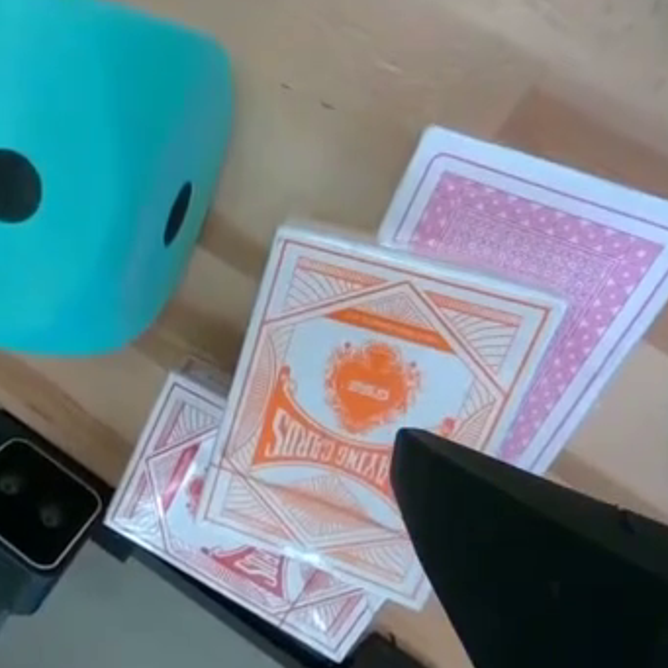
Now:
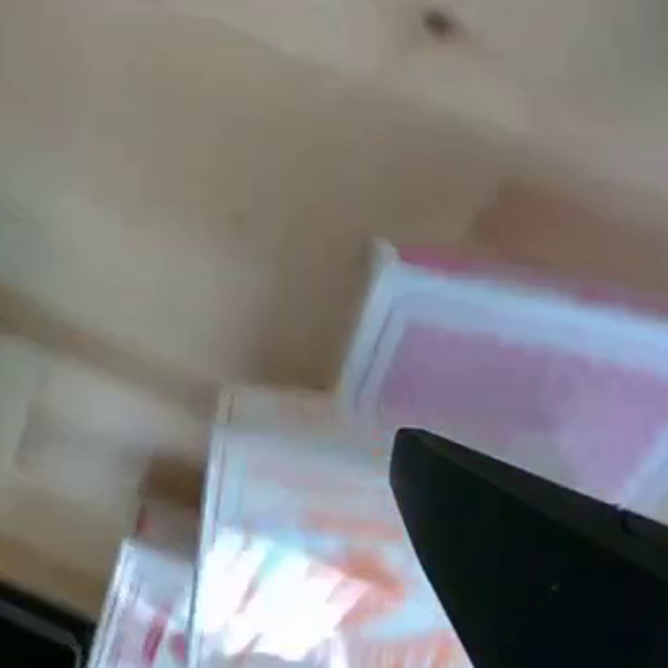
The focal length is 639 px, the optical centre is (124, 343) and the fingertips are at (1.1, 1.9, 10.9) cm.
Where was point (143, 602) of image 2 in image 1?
[177, 434]
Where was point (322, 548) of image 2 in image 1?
[349, 345]
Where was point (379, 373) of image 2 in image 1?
[414, 215]
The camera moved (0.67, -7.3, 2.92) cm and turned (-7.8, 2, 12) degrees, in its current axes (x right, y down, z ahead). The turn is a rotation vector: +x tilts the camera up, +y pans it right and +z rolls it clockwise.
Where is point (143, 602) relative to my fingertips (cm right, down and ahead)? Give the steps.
Match in image 1: (177, 434)
Lens distortion: small
Without the rotation = (177, 434) rotated by (7.8, -2, -12) degrees = (163, 336)
Parallax in y = 336 − 602 = -266 px
Pixels from centre = 336 − 343 = -7 px
Depth = (focal length × move down − pixels from centre × move ahead) ÷ parallax = (639 × (-7.3) − (-7) × 2.92) ÷ (-266) = (-4664.7 − (-20.44)) ÷ (-266) = -4644.26 ÷ (-266) = 17.5 cm
Right of the camera = (x − centre x) × depth ÷ focal length = (143 − 124) × 17.5 ÷ 639 = 0.5 cm
Down from the camera = (y − centre y) × depth ÷ focal length = (602 − 343) × 17.5 ÷ 639 = 7.1 cm
From the fingertips = (right, down, depth) − fingertips = (0.5, 7.1, 17.5) − (1.1, 1.9, 10.9) = (-0.6, 5.2, 6.6) cm
Between the fingers? no
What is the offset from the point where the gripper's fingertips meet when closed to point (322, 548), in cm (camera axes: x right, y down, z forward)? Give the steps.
Match in image 1: (349, 345)
Lens distortion: small
Without the rotation = (349, 345) rotated by (7.8, -2, -12) degrees = (314, 214)
Parallax in y = 214 − 548 = -334 px
Pixels from centre = 214 − 343 = -129 px
Depth = (focal length × move down − pixels from centre × move ahead) ÷ parallax = (639 × (-7.3) − (-129) × 2.92) ÷ (-334) = (-4664.7 − (-376.68)) ÷ (-334) = -4288.02 ÷ (-334) = 12.8 cm
Right of the camera = (x − centre x) × depth ÷ focal length = (322 − 124) × 12.8 ÷ 639 = 4.0 cm
Down from the camera = (y − centre y) × depth ÷ focal length = (548 − 343) × 12.8 ÷ 639 = 4.1 cm
From the fingertips = (right, down, depth) − fingertips = (4.0, 4.1, 12.8) − (1.1, 1.9, 10.9) = (2.9, 2.2, 1.9) cm
Between the fingers? no
